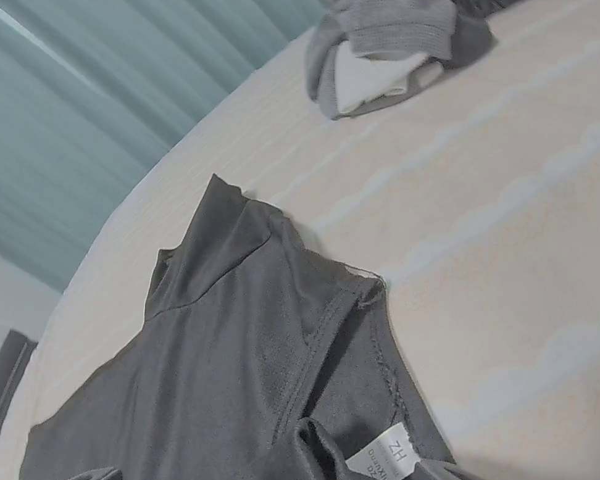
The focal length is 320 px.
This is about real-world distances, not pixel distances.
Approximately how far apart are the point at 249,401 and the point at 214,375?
4.3 centimetres

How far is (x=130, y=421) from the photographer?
206 mm

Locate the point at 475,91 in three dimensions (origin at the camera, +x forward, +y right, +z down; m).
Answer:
(0.223, 0.131, -0.115)

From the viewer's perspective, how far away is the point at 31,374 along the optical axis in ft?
2.135

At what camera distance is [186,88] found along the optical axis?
1.375 m

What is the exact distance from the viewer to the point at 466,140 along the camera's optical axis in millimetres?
194

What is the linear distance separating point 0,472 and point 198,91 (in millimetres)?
1569

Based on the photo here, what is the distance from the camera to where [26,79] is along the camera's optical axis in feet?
3.926

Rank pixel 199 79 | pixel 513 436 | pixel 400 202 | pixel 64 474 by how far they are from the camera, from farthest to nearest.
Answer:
1. pixel 199 79
2. pixel 64 474
3. pixel 400 202
4. pixel 513 436

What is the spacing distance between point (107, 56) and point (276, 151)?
1.393 metres

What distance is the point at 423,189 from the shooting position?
7.51 inches

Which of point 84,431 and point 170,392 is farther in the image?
point 84,431

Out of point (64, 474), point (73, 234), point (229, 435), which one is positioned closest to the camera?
point (229, 435)

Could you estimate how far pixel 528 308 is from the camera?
0.111m

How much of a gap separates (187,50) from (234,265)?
4.588 feet

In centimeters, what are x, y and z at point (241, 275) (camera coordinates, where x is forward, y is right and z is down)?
(24.4, -4.5, 2.7)

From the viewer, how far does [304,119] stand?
0.401 meters

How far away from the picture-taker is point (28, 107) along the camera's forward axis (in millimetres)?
1280

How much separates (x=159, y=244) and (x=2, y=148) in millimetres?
1806

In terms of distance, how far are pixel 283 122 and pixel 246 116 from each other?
0.812 feet

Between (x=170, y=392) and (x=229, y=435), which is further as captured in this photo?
(x=170, y=392)

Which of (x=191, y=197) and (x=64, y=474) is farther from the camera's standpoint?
(x=191, y=197)

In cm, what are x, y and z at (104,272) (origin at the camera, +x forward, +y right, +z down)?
(66.7, -45.9, 6.1)
